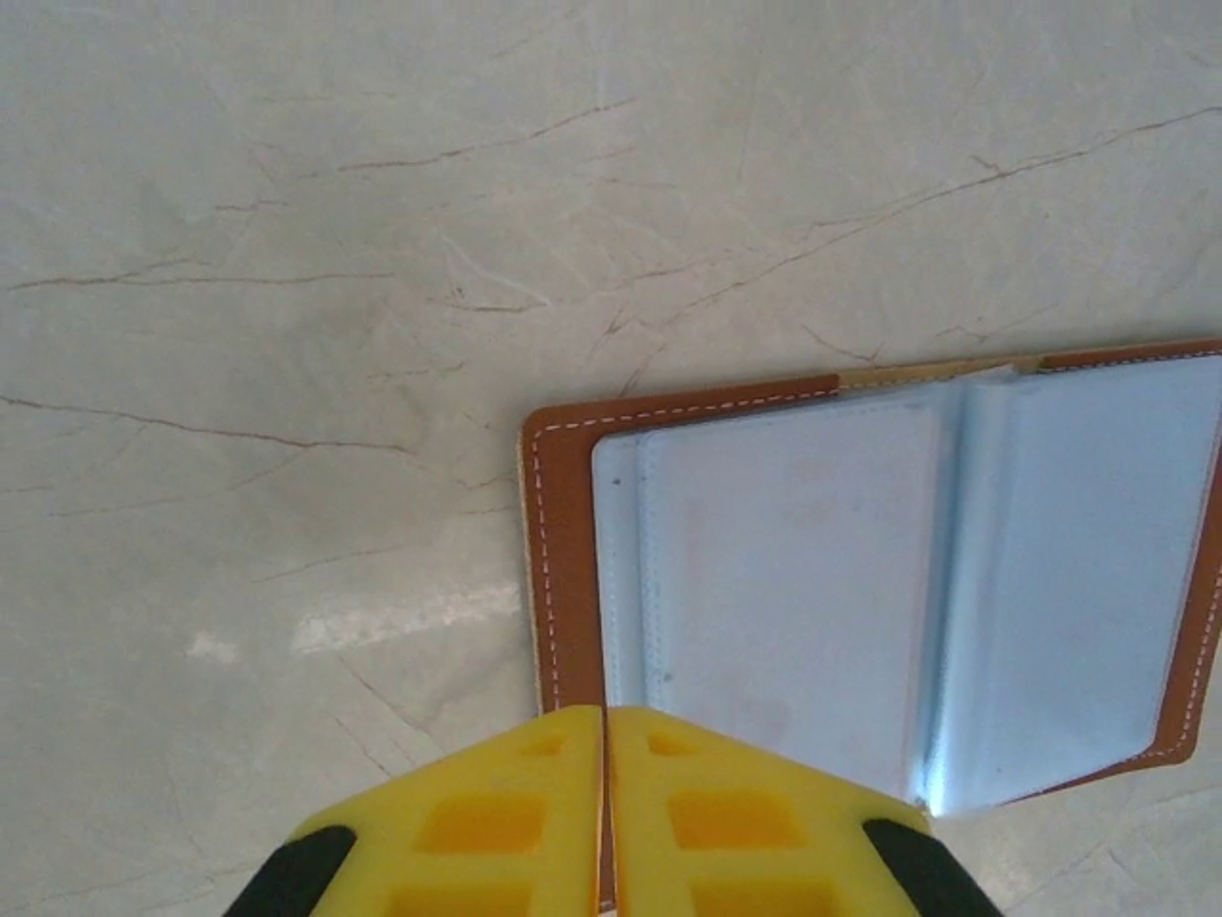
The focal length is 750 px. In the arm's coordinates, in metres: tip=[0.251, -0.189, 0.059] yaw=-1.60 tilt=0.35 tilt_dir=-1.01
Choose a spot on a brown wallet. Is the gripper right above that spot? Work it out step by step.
Brown wallet: pixel (562, 434)
Spot straight below the gripper: (538, 609)
Gap right in the picture ≈ 0.005 m
Gap up in the picture ≈ 0.030 m
Picture right, in the arm's axes = (cos(yaw), sin(yaw)) = (cos(-1.60), sin(-1.60)) = (-0.029, -1.000)
Picture up, in the arm's axes = (-sin(yaw), cos(yaw)) = (1.000, -0.029)
Move = gap right × picture right + gap up × picture up = 0.005 × (-0.029, -1.000) + 0.030 × (1.000, -0.029) = (0.030, -0.006) m
Goal = tip + move = (0.251, -0.189) + (0.030, -0.006) = (0.281, -0.195) m
Distance to move = √(0.030² + (-0.006)²) = 0.031 m
Lined up (within 0.02 m)? 0.031 ≥ 0.02, so no
